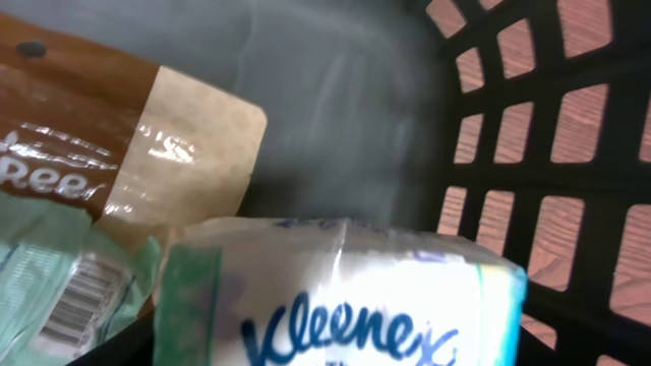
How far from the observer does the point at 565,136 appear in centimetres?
21.1

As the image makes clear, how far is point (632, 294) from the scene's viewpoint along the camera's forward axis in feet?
0.740
